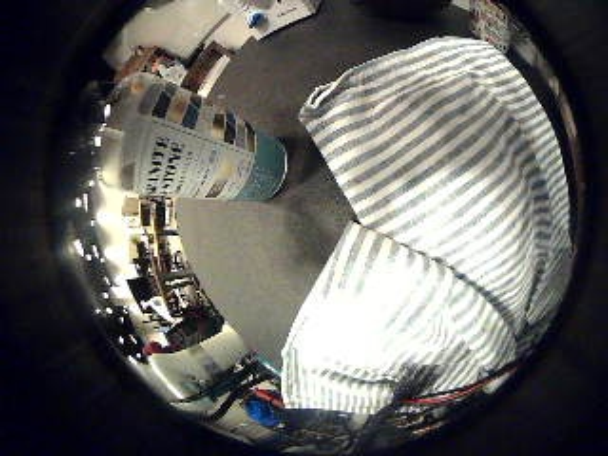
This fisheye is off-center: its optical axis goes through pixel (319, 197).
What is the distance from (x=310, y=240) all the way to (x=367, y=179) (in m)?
0.070

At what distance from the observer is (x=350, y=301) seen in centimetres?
9.1

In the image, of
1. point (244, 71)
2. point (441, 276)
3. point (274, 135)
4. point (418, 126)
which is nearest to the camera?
point (441, 276)

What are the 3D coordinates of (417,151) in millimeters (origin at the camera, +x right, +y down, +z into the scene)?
(66, -28, 87)

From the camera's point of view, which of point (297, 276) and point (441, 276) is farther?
point (297, 276)

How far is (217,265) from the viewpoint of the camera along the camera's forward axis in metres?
0.179

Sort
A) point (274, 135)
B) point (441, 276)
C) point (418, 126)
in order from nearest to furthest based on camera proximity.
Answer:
1. point (441, 276)
2. point (418, 126)
3. point (274, 135)

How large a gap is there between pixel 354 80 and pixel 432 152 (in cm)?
8.3

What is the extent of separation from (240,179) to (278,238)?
0.234 feet

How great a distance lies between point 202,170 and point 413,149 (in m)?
0.134

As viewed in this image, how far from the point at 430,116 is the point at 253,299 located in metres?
0.260

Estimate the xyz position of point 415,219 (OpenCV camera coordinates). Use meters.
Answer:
(0.062, 0.019, 0.085)

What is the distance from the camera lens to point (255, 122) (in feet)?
0.558

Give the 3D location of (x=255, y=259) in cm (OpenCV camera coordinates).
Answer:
(-7.7, 7.8, 14.5)

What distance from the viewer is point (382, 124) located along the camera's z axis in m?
0.100

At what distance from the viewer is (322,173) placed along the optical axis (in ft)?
0.403

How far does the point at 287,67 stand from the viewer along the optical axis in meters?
0.163

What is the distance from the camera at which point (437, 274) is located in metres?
0.064

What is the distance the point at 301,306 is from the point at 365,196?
0.124m

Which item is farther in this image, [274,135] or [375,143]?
[274,135]

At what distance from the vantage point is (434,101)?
7.6cm

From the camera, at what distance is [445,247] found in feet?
0.236

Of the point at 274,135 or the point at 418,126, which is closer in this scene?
the point at 418,126
